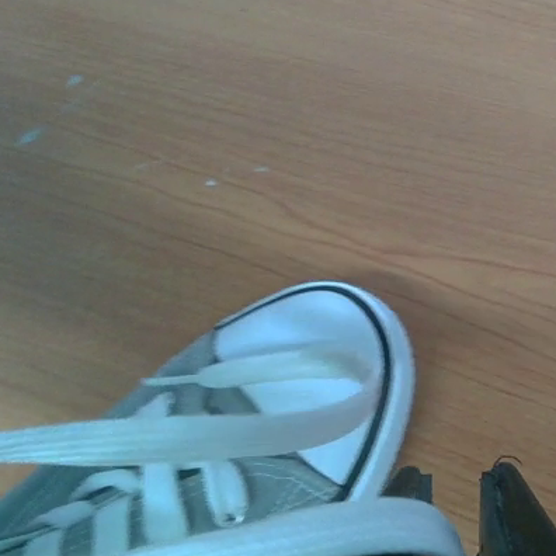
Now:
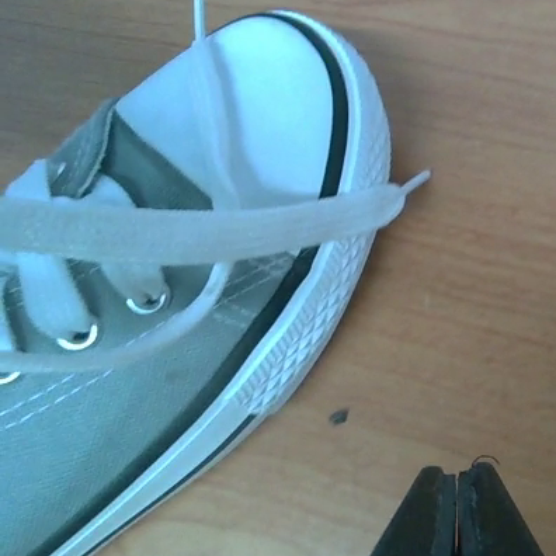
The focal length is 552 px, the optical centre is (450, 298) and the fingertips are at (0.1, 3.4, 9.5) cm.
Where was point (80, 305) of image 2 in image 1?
[183, 524]
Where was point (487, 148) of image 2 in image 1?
[484, 390]
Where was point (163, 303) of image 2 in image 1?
[240, 521]
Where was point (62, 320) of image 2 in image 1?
[168, 534]
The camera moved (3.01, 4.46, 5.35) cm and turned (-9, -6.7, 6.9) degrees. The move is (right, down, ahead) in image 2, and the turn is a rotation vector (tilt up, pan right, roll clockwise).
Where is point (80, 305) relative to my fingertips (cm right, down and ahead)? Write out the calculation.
Match in image 1: (183, 524)
Lens distortion: small
With the camera's turn undone = (183, 524) rotated by (9, 6.7, -6.9) degrees = (291, 444)
Shift in x = 291 - 80 = 211 px
Pixels from centre = 291 - 450 = -159 px
Depth = (focal length * move right - pixels from centre * move ahead) / shift = (552 * 3.01 - (-159) * 5.35) / 211 = (1661.52 - (-850.65)) / 211 = 2512.17 / 211 = 11.9 cm
Right of the camera = (x - centre x) * depth / focal length = (80 - 450) * 11.9 / 552 = -8.0 cm
Down from the camera = (y - centre y) * depth / focal length = (305 - 298) * 11.9 / 552 = 0.2 cm
From the fingertips = (right, down, depth) - fingertips = (-8.0, 0.2, 11.9) - (0.1, 3.4, 9.5) = (-8.1, -3.2, 2.4) cm
Is that point where the fingertips would close? no
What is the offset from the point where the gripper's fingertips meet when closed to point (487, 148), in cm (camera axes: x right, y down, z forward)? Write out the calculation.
Match in image 1: (484, 390)
Lens distortion: small
With the camera's turn undone = (484, 390) rotated by (9, 6.7, -6.9) degrees = (554, 295)
Shift in y = 295 - 148 = 147 px
Pixels from centre = 295 - 298 = -3 px
Depth = (focal length * move down - pixels from centre * move ahead) / shift = (552 * 4.46 - (-3) * 5.35) / 147 = (2461.92 - (-16.05)) / 147 = 2477.97 / 147 = 16.9 cm
Right of the camera = (x - centre x) * depth / focal length = (487 - 450) * 16.9 / 552 = 1.1 cm
Down from the camera = (y - centre y) * depth / focal length = (148 - 298) * 16.9 / 552 = -4.6 cm
From the fingertips = (right, down, depth) - fingertips = (1.1, -4.6, 16.9) - (0.1, 3.4, 9.5) = (1.0, -8.0, 7.4) cm
Is that point where the fingertips would close? no
